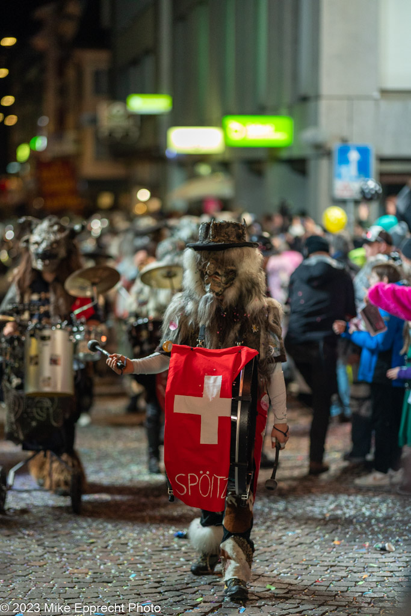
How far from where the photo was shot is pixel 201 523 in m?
10.7

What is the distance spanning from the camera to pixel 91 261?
22453 mm

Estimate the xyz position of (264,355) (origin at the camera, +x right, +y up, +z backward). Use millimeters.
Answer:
(338, -274, -10133)

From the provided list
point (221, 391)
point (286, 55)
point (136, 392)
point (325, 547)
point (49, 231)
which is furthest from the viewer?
point (286, 55)

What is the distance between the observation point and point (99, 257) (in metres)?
17.7

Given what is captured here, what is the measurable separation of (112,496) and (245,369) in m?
5.40

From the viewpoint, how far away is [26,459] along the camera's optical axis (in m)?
14.4

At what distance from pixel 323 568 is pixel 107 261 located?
9.85 metres

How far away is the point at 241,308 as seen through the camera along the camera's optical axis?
405 inches

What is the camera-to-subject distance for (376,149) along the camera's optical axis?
3512 centimetres

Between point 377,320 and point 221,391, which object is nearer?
point 221,391

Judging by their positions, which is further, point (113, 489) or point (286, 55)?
point (286, 55)

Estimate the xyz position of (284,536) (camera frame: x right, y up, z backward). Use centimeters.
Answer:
(56, -163, -1259)

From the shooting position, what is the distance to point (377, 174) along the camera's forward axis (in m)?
35.6

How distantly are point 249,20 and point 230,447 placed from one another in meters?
27.8

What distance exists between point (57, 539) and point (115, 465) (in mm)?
4770

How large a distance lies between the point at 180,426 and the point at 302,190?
33575 millimetres

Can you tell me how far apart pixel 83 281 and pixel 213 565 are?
3.62m

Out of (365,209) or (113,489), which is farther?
(365,209)

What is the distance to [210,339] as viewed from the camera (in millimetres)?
10234

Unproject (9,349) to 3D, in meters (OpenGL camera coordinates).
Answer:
(-1.51, -0.32, -13.61)

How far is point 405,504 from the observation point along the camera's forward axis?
14086 mm

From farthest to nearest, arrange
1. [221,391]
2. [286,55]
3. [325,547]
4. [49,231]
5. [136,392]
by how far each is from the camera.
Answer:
[286,55] > [136,392] > [49,231] > [325,547] > [221,391]
